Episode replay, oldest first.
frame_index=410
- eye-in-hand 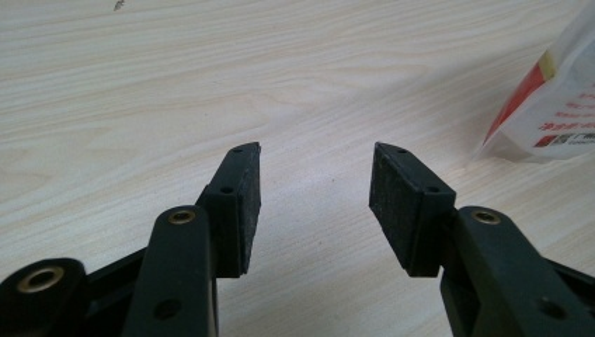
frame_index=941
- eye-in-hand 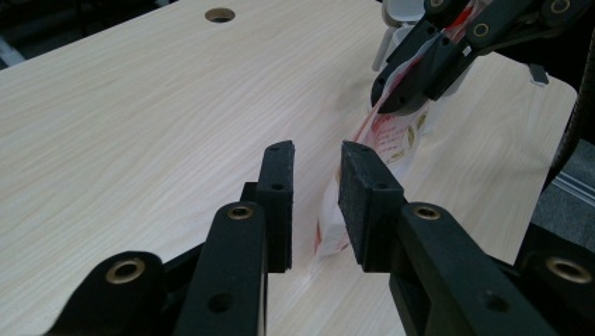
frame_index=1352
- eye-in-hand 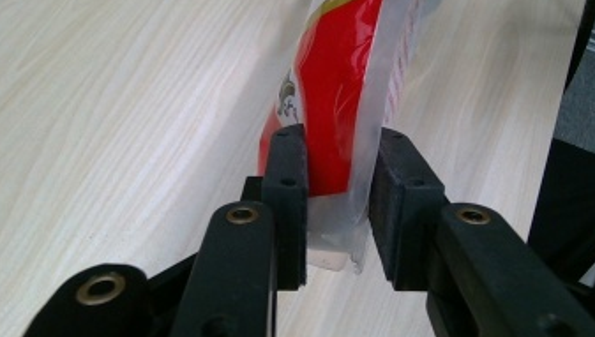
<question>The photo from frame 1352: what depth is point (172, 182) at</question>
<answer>29.3 cm.</answer>
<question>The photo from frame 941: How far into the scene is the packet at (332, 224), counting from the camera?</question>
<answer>21.0 cm.</answer>
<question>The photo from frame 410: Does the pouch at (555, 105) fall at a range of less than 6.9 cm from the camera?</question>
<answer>No.</answer>
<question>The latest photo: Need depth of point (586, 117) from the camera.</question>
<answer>103.3 cm.</answer>
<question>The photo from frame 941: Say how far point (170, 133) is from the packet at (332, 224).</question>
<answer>22.9 cm.</answer>
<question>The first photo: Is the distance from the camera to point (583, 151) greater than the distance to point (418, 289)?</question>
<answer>Yes.</answer>
